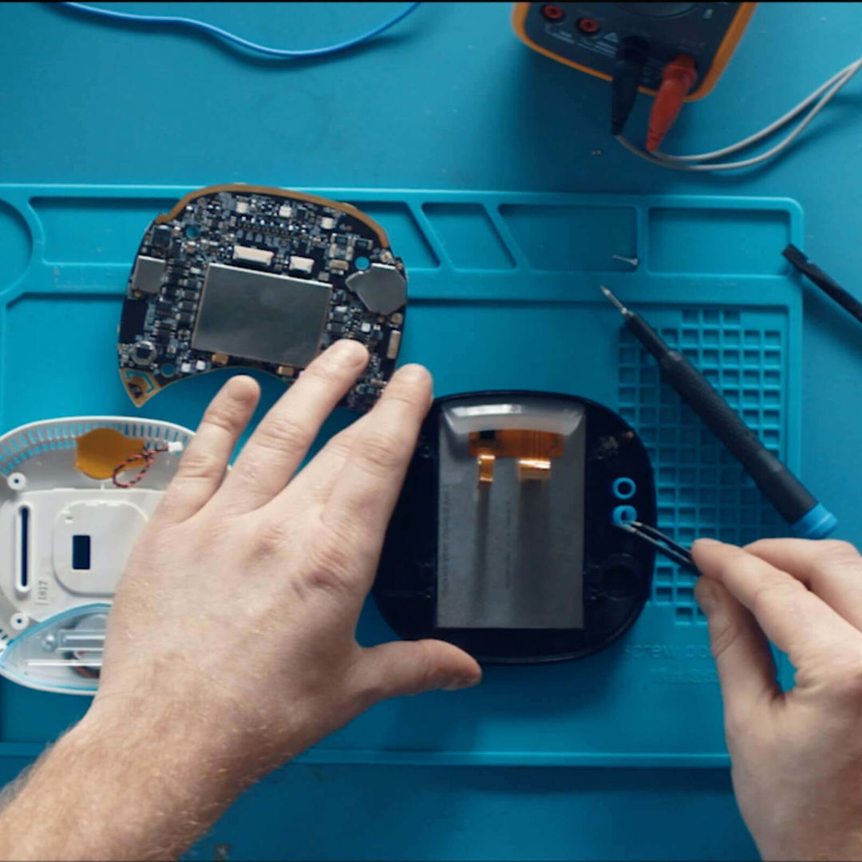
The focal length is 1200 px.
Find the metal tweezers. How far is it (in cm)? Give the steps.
Pixel: (661, 543)
Edge pixels: (622, 520), (699, 571)
Apparent span = √((699 - 622)² + (571 - 520)²) = 92 px
Actual span ≈ 3.5 cm
Distance from the camera = focal length · actual span / apparent span = 1200 · 3.5 / 92 = 45.7 cm
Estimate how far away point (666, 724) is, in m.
0.47
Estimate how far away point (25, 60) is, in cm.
48.0
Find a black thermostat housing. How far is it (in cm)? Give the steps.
Pixel: (520, 530)
Edge pixels: (412, 636), (626, 424)
Apparent span = √((626 - 412)² + (636 - 424)²) = 301 px
Actual span ≈ 11.6 cm
Distance from the camera = focal length · actual span / apparent span = 1200 · 11.6 / 301 = 46.2 cm
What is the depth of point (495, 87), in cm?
48.2
